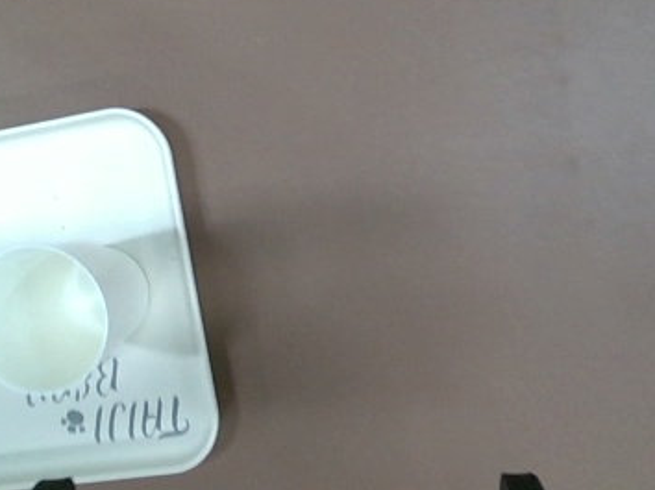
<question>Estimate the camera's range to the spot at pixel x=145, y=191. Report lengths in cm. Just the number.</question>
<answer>42.8</answer>
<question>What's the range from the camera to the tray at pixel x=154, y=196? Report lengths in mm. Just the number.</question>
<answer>428</answer>
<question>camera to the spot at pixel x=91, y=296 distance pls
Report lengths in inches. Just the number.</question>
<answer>17.4</answer>
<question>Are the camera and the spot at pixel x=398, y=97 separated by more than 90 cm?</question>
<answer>no</answer>
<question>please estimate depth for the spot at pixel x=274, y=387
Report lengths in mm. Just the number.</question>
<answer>432</answer>
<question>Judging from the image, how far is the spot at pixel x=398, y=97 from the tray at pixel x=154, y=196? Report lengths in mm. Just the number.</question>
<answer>156</answer>
